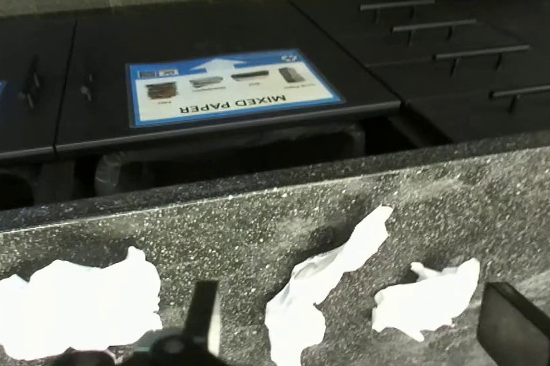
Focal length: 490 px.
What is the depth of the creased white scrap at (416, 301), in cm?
62.7
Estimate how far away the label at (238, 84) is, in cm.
71.4
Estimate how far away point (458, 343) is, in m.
0.730
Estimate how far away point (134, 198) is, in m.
0.471
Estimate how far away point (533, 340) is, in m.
0.130
